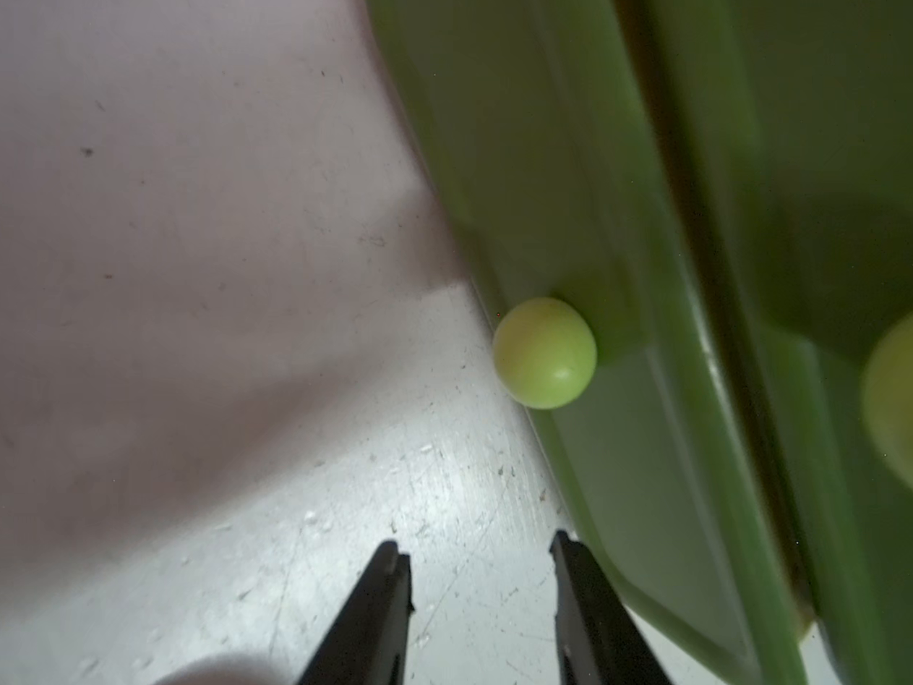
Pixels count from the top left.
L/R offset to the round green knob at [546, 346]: right: 1.5 cm
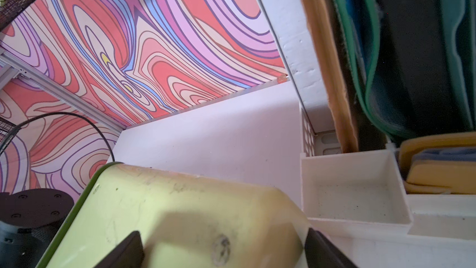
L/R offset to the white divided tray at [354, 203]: right: 15.9 cm
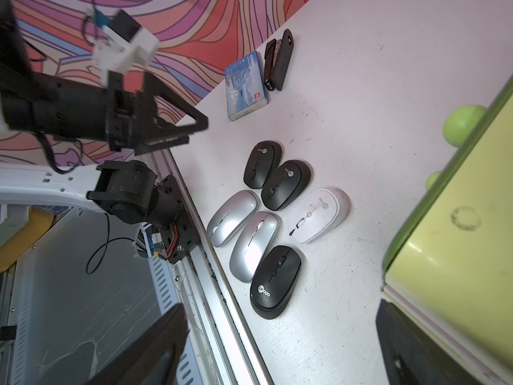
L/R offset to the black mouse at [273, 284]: left: 1.9 cm
